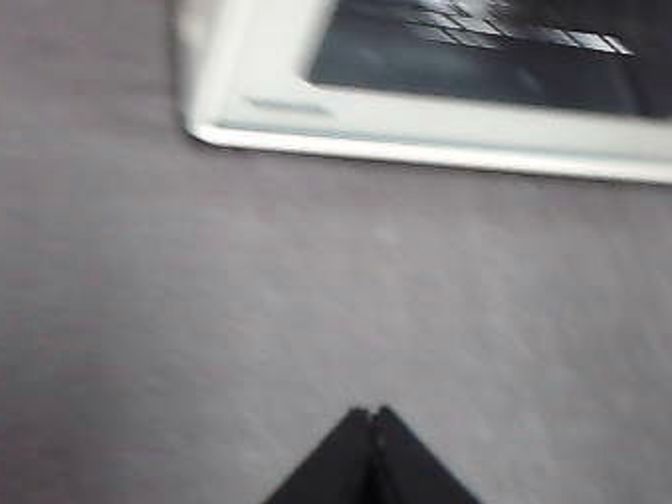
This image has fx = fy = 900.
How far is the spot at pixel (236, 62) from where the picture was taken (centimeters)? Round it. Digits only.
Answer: 40
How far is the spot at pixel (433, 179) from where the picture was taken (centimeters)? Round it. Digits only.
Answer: 51
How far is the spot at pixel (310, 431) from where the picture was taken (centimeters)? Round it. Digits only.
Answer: 40
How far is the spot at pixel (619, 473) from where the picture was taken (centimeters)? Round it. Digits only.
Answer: 44
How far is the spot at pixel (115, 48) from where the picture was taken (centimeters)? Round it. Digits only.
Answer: 50
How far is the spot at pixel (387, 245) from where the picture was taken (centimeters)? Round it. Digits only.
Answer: 48
